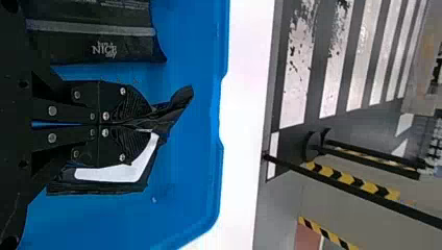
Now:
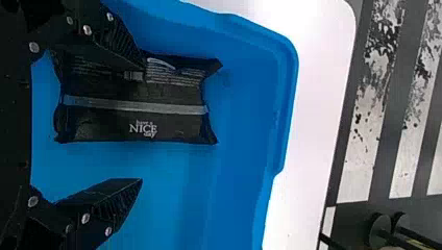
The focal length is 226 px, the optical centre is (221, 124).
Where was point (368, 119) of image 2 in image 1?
[301, 51]
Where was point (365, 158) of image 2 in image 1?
[300, 87]
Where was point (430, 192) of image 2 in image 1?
[348, 108]
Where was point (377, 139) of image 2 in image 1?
[309, 68]
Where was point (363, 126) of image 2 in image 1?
[297, 58]
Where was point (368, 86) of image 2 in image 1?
[299, 19]
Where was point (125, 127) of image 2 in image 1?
[88, 49]
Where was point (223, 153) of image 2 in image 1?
[177, 71]
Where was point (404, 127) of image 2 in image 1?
[330, 55]
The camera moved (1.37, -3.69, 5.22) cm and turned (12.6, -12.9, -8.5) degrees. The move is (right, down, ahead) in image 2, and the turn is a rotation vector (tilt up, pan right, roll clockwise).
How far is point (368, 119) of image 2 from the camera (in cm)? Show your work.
In image 1: (301, 51)
Lens distortion: small
Corrected for the turn = (301, 51) rotated by (-12.6, 12.9, 8.5) degrees = (367, 115)
Shift in y = 115 − 119 = -4 px, too small to triangulate
Depth ≈ 168.4 cm
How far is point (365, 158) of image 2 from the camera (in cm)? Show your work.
In image 1: (300, 87)
Lens distortion: small
Corrected for the turn = (300, 87) rotated by (-12.6, 12.9, 8.5) degrees = (364, 153)
Shift in y = 153 − 158 = -5 px, too small to triangulate
Depth ≈ 173.0 cm
